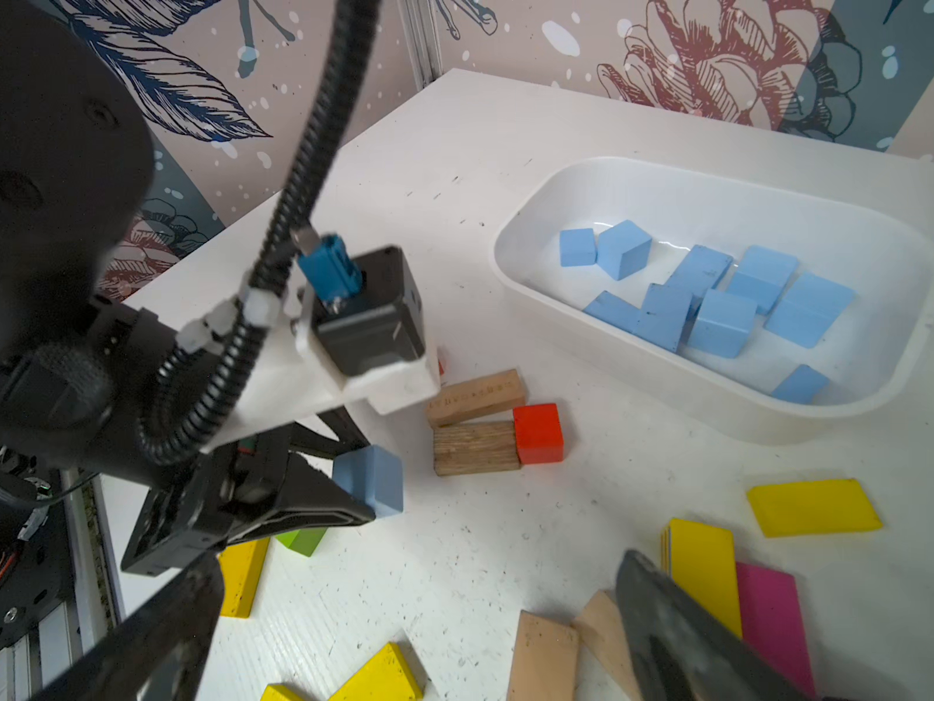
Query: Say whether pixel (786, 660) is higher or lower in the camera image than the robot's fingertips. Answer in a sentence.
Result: Pixel (786, 660) is lower in the camera image.
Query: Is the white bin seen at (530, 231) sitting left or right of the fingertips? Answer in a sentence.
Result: To reach the white bin seen at (530, 231), the hand has to go right.
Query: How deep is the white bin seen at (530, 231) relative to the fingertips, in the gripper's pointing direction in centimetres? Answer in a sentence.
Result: The axial distance from the jaws to the white bin seen at (530, 231) is 30.2 centimeters.
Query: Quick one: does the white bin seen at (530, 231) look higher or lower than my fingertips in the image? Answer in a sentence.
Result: The white bin seen at (530, 231) is higher in the image.
